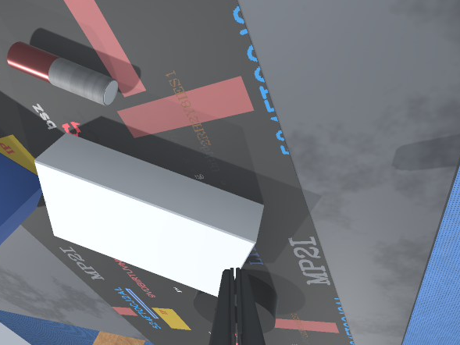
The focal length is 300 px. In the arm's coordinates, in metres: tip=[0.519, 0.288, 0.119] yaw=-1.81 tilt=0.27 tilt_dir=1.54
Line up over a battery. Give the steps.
Battery: at (62, 72)
Going straight down, the gripper lands at: (258, 185)
Offset right in the picture ~ -0.095 m
Offset up in the picture ~ 0.066 m
Picture right, in the arm's axes = (cos(yaw), sin(yaw)) = (cos(-1.81), sin(-1.81)) = (-0.237, -0.972)
Picture up, in the arm's axes = (-sin(yaw), cos(yaw)) = (0.972, -0.237)
Move = offset right * picture right + offset up * picture up = -0.095 * (-0.237, -0.972) + 0.066 * (0.972, -0.237) = (0.087, 0.077) m
Goal = tip + move = (0.519, 0.288) + (0.087, 0.077) = (0.606, 0.365) m
Length of the move = sqrt(0.087**2 + 0.077**2) = 0.116 m
Lined up before the move (within 0.02 m)? 0.116 >= 0.02, so no
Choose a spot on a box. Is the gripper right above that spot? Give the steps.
Box: at (145, 213)
Going straight down, the gripper lands at: (258, 185)
Offset right in the picture ~ -0.060 m
Offset up in the picture ~ -0.007 m
Picture right, in the arm's axes = (cos(yaw), sin(yaw)) = (cos(-1.81), sin(-1.81)) = (-0.237, -0.972)
Picture up, in the arm's axes = (-sin(yaw), cos(yaw)) = (0.972, -0.237)
Move = offset right * picture right + offset up * picture up = -0.060 * (-0.237, -0.972) + (-0.007) * (0.972, -0.237) = (0.007, 0.060) m
Goal = tip + move = (0.519, 0.288) + (0.007, 0.060) = (0.526, 0.348) m
Length of the move = sqrt(0.007**2 + 0.060**2) = 0.060 m
Lined up (within 0.02 m)? 0.060 >= 0.02, so no
